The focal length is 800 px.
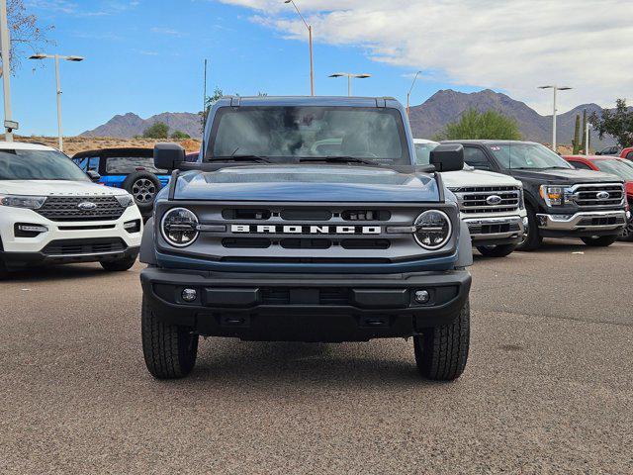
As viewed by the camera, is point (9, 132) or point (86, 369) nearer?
point (86, 369)

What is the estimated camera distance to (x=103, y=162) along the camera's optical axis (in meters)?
16.2

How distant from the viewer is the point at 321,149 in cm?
578

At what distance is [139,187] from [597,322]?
1060 centimetres

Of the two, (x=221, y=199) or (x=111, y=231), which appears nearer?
(x=221, y=199)

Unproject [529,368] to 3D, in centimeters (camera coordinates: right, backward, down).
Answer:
(146, -544, 90)

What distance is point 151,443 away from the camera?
12.9 feet

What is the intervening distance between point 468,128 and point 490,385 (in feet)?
194

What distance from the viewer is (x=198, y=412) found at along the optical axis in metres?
4.43

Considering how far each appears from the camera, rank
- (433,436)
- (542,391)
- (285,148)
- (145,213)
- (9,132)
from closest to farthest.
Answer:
(433,436) < (542,391) < (285,148) < (145,213) < (9,132)

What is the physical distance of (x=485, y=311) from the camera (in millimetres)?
7766

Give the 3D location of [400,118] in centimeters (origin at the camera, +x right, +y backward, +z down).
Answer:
(63, -604, -91)

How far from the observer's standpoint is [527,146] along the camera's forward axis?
1458 cm

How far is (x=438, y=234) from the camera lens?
176 inches

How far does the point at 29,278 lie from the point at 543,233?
8235mm

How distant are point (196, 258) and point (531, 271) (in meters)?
7.57

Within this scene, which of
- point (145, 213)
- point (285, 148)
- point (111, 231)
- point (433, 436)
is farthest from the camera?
point (145, 213)

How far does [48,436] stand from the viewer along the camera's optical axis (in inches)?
159

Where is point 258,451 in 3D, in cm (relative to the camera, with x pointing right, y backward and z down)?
(-28, -380, 102)

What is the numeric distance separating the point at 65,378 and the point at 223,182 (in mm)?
1720

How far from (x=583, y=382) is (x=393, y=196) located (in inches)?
72.0

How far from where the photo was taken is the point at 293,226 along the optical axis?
173 inches

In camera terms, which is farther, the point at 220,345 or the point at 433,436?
the point at 220,345
